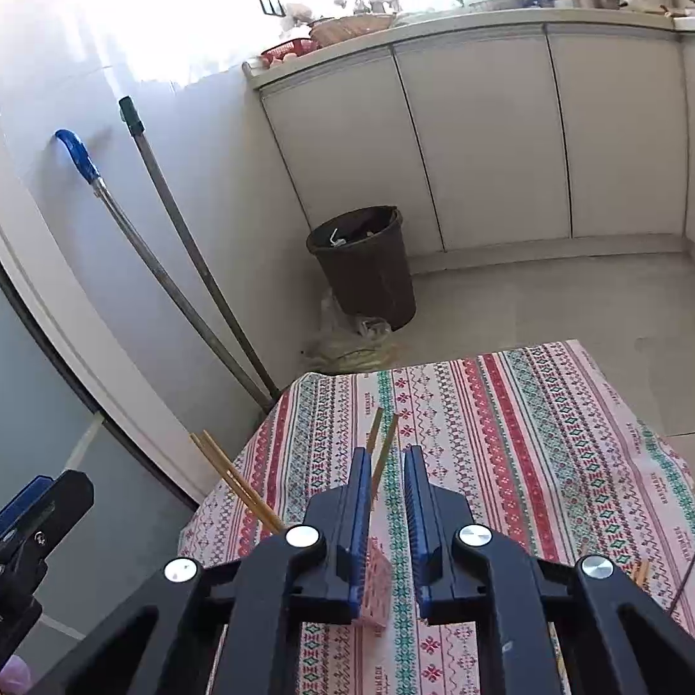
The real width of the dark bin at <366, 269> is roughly 215 mm.
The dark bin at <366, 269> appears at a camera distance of 954 mm.
